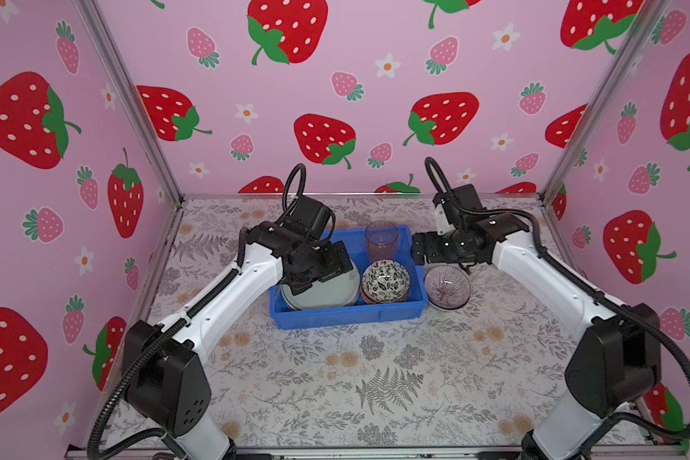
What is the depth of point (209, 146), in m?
1.12
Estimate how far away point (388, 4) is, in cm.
85.0
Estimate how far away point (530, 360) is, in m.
0.91
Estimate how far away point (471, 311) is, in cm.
98.8
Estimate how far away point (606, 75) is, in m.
0.96
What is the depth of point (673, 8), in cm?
80.8
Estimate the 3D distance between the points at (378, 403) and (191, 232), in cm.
71.3
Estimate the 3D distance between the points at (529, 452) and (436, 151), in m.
0.78
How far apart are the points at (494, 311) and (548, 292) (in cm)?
47.9
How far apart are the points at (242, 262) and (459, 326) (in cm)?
62.3
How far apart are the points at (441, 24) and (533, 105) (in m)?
0.35
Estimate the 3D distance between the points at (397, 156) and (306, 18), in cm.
45.9
